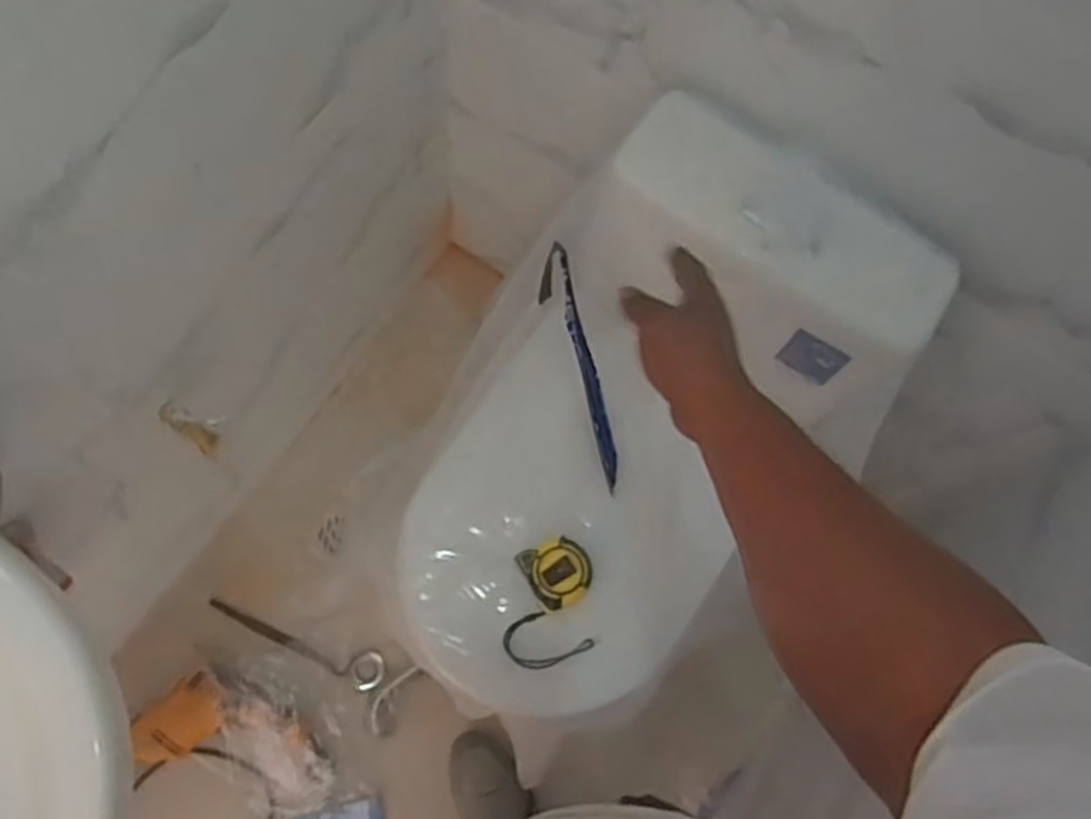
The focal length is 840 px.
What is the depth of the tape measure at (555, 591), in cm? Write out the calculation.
Edge pixels: (549, 540), (549, 668)
Physical span ≈ 13.2 cm
Apparent span = 668 − 540 = 128 px
Depth = focal length × physical span / apparent span = 840 × 13.2 / 128 = 86.6 cm
